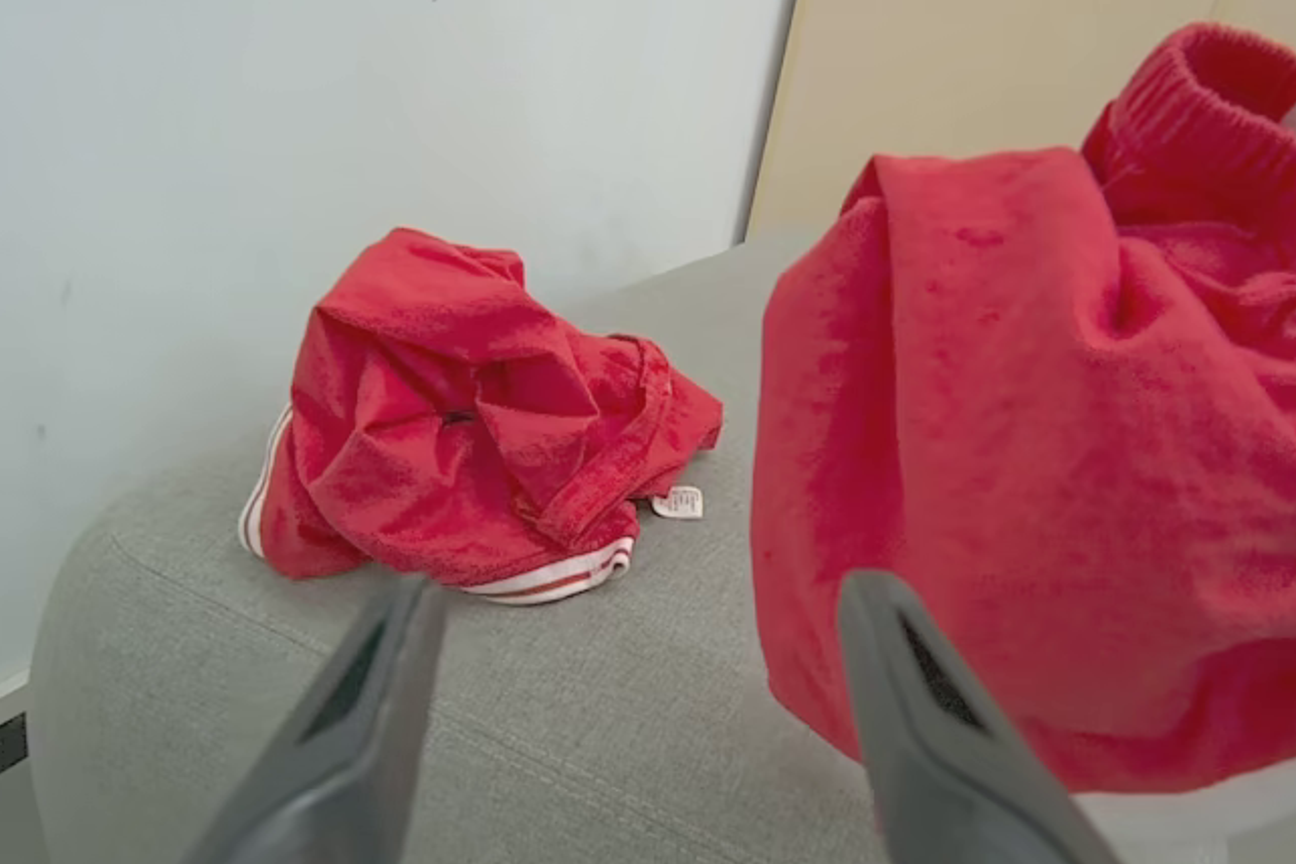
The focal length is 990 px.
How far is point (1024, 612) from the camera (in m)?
0.181
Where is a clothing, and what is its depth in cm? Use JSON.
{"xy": [485, 424], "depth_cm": 44.0}
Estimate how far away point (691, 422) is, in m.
0.495
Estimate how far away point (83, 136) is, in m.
0.617
